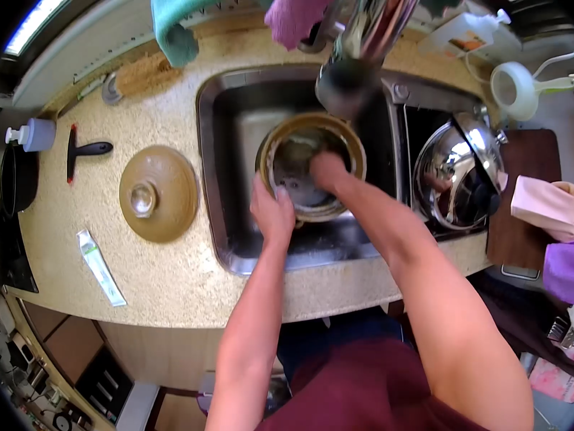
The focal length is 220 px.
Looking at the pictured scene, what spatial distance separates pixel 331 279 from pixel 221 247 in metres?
0.22

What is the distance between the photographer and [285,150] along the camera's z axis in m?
0.56

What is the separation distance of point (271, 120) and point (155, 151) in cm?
32.7

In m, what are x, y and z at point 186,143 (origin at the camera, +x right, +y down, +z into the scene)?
(-0.174, -0.125, 0.342)

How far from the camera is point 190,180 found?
340 mm

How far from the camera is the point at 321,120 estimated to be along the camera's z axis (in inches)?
15.61

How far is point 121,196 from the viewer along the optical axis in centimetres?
32.6

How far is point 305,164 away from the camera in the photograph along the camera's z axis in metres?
0.57

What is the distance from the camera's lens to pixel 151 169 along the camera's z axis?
12.26 inches

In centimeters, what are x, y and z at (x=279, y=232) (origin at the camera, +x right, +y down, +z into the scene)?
(-1.4, 2.9, 38.3)

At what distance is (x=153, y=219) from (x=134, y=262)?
5.69 inches

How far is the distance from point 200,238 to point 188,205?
0.217 feet

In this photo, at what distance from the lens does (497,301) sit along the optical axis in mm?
365

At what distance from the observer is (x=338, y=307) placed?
422mm

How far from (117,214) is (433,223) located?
0.71m

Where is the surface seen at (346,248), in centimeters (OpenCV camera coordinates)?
(12.4, 6.8, 44.9)

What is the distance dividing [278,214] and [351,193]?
0.431ft

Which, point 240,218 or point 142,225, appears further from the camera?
point 240,218

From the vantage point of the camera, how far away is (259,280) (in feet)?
1.12
